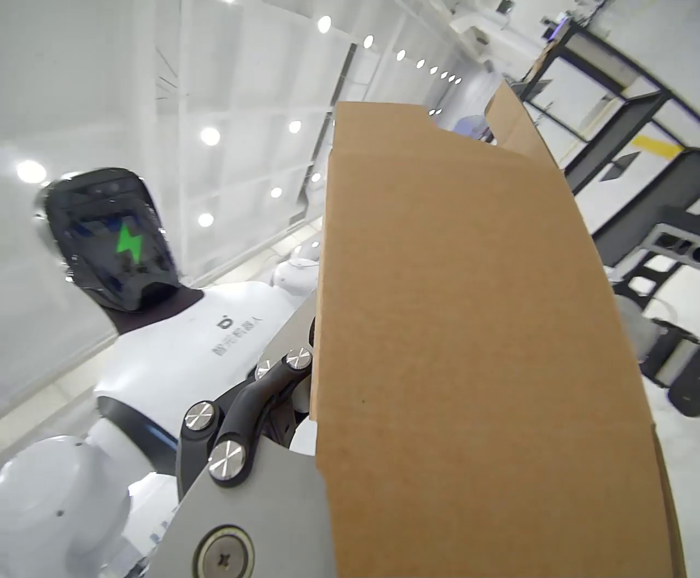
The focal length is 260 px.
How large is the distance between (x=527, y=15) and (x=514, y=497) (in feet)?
19.487

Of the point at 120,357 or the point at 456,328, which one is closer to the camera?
the point at 456,328

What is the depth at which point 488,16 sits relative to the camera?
12.784ft

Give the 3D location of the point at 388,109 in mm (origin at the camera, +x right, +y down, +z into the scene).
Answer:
(22, -73, 112)

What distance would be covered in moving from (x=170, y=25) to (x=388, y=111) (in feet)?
13.272

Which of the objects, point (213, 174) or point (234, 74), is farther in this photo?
point (213, 174)

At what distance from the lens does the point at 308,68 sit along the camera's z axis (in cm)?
396.5

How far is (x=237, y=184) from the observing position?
4.326 m

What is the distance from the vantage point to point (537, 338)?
62 mm

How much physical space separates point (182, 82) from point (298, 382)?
4.150 m

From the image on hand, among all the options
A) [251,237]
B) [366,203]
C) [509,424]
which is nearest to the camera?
[509,424]

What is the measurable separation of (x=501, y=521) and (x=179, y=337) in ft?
1.199

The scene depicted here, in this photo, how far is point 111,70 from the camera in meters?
2.462

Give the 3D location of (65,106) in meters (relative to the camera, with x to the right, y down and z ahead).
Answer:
(-2.682, -1.688, 2.356)

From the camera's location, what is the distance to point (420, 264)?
0.072 m

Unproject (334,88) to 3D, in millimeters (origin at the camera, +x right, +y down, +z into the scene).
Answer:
(-64, -3285, 4480)

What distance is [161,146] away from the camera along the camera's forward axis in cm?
323.5

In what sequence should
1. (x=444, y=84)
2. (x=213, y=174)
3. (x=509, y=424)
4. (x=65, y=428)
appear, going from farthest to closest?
(x=444, y=84), (x=213, y=174), (x=65, y=428), (x=509, y=424)

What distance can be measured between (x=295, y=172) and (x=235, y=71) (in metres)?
1.885

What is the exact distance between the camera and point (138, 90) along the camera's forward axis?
2710 millimetres

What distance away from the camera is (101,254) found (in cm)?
36.2

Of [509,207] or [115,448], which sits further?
[115,448]

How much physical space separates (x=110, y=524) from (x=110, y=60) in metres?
3.843
